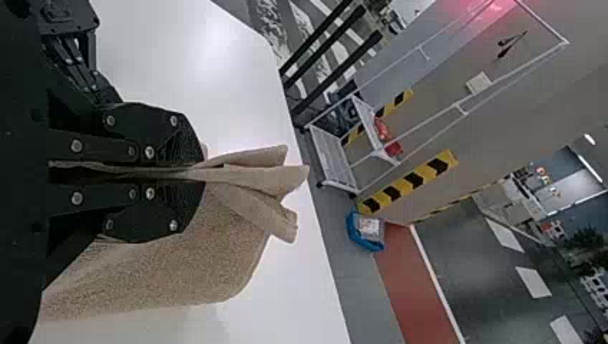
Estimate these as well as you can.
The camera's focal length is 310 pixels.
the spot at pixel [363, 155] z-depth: 8.3 feet.
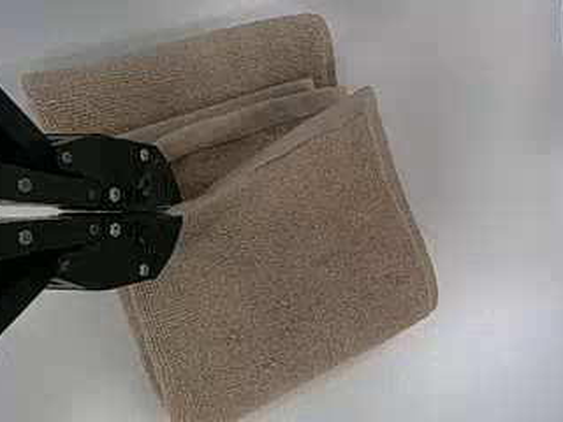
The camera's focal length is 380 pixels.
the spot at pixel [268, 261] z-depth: 0.7 feet.
